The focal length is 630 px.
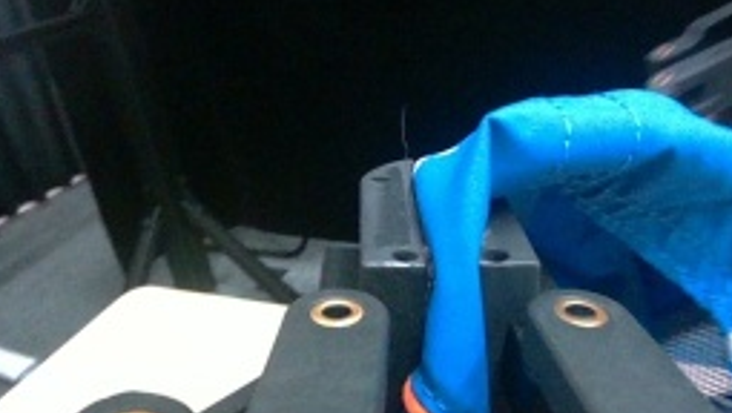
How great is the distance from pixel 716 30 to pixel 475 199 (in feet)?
0.643

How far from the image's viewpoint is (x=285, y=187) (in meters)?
1.636

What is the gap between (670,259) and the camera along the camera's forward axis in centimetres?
10.6

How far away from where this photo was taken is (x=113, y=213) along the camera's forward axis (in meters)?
1.588

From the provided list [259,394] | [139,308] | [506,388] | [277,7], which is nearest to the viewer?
[259,394]

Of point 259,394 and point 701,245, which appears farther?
point 701,245

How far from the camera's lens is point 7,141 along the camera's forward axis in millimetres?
2252

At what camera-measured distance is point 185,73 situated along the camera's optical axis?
1.521 metres

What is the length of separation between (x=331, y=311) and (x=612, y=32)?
1.195 m

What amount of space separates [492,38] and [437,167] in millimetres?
1195

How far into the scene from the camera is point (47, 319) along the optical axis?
172.0cm

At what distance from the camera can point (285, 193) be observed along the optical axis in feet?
5.396

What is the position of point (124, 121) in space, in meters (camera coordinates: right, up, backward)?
(-0.568, 0.200, -1.461)

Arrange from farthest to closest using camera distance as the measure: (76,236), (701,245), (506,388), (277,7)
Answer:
(76,236), (277,7), (701,245), (506,388)

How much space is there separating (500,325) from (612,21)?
3.856ft

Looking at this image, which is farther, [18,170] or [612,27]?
[18,170]

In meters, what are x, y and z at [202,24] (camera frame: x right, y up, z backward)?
(-0.382, 0.426, -1.447)

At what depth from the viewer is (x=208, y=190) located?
171.7 cm

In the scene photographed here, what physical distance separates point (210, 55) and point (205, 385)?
1.111m

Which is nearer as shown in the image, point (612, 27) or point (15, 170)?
point (612, 27)

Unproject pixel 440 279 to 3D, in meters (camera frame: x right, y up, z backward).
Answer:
(0.010, -0.010, -0.082)

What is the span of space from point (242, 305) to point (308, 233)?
1.092 meters

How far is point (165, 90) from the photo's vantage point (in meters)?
1.544
